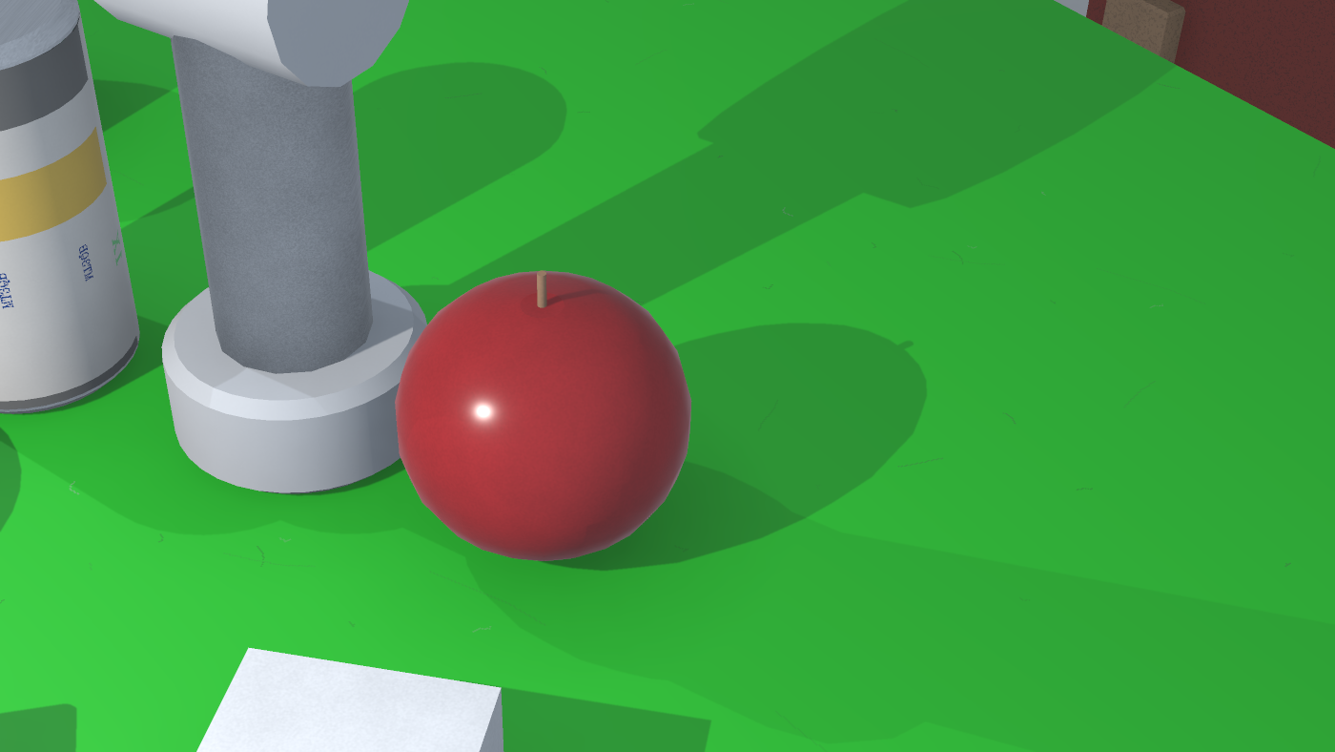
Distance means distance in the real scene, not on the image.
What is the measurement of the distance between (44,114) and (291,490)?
0.411ft

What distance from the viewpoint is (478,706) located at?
0.414 metres

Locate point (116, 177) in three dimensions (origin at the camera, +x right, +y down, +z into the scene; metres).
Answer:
(-0.201, -0.073, 0.664)

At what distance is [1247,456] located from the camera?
0.557m

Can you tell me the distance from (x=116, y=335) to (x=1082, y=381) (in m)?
0.304

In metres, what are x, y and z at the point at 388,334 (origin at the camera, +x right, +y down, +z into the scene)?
(-0.082, -0.012, 0.535)

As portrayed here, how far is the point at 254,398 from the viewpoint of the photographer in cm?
51.0

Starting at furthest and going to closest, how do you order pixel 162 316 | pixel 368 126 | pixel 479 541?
pixel 368 126 > pixel 162 316 > pixel 479 541

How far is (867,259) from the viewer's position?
63.6 centimetres

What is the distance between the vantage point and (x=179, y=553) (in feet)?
1.675

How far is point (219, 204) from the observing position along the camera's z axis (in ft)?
1.600

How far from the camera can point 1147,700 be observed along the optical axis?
47.7 centimetres

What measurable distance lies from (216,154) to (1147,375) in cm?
30.0

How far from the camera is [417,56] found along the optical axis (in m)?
0.742

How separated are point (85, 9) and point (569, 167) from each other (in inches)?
9.44

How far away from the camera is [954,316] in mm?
610

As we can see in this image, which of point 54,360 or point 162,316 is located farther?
point 162,316

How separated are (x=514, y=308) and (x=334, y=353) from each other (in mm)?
70

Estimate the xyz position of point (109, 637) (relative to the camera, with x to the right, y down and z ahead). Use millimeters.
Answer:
(-149, 70, 484)

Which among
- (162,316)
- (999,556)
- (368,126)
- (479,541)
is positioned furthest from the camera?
(368,126)

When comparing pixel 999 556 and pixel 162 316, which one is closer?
pixel 999 556

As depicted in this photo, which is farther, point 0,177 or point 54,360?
point 54,360

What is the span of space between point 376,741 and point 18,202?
20.4 cm
